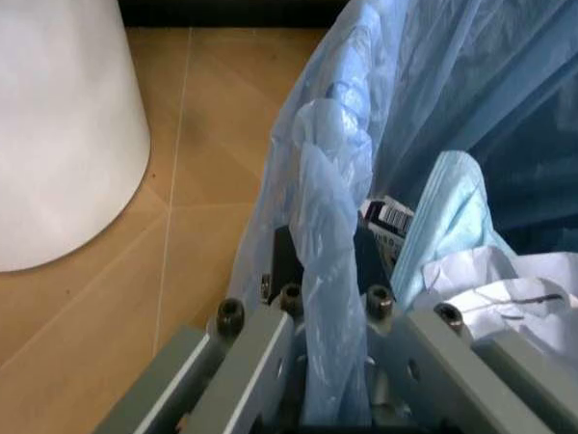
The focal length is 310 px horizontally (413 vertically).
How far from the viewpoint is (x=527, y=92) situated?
0.176 meters

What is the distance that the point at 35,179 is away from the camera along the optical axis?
0.382 m

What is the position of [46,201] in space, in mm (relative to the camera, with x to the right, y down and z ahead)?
(-317, -16, 406)

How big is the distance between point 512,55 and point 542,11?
2.0 centimetres

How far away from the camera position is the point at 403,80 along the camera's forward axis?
7.38 inches

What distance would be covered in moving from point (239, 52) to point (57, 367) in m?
0.592

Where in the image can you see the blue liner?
[326,276]

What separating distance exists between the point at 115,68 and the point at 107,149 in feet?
0.276

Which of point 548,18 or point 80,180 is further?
point 80,180

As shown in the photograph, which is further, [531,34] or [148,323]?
[148,323]

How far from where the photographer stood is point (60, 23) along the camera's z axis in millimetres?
332

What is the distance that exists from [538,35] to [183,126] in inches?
22.84

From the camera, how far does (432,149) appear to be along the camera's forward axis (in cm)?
21.1

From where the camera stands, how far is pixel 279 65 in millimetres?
740

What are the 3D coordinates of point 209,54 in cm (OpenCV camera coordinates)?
(-18.9, -28.8, 73.9)

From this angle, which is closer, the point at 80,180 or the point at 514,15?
the point at 514,15

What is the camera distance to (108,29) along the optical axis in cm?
40.8

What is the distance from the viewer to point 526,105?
180mm
